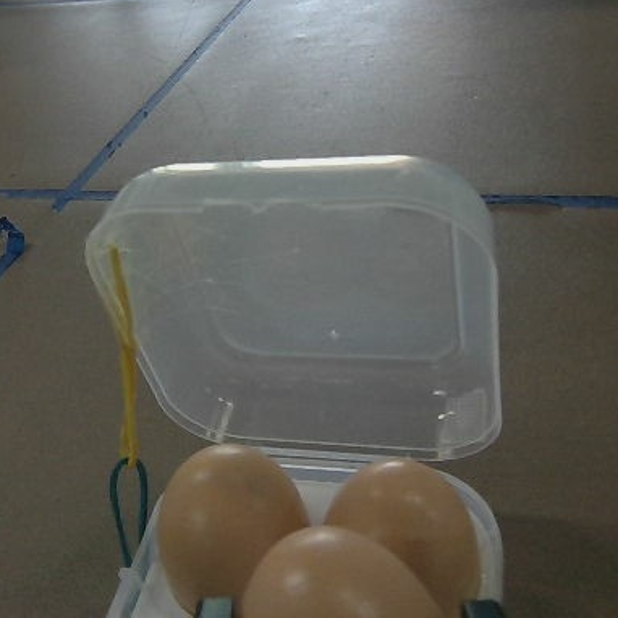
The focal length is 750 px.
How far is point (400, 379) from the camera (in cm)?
22.6
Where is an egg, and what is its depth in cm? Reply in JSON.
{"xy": [228, 503], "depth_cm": 19.9}
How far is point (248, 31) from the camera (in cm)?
68.7
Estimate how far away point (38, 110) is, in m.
0.61
